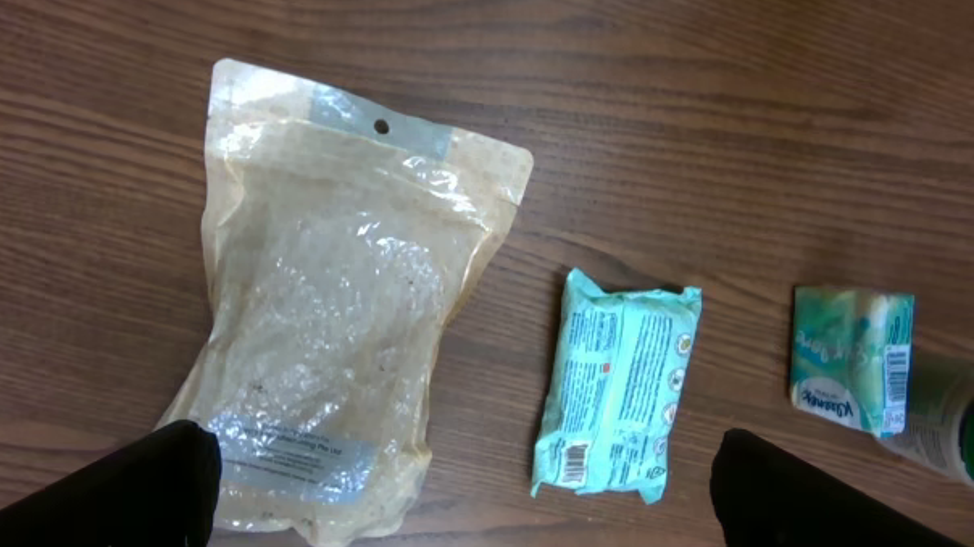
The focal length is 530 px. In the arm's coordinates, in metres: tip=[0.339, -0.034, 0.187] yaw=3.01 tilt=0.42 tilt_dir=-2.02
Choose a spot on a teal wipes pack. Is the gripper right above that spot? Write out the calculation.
Teal wipes pack: at (628, 329)
Spot straight below the gripper: (409, 318)
Error right in the image ≈ 0.114 m
Error up in the image ≈ -0.008 m
Image right, in the arm's axes = (cos(yaw), sin(yaw)) = (cos(3.01), sin(3.01)) = (-0.991, 0.131)
Image up, in the arm's axes = (-sin(yaw), cos(yaw)) = (-0.131, -0.991)
Move = error right * image right + error up * image up = 0.114 * (-0.991, 0.131) + (-0.008) * (-0.131, -0.991) = (-0.112, 0.023) m
New position = tip + move = (0.339, -0.034) + (-0.112, 0.023) = (0.227, -0.011) m
Length of the move = sqrt((-0.112)^2 + 0.023^2) = 0.114 m
Lined up (within 0.02 m)? 0.114 >= 0.02, so no
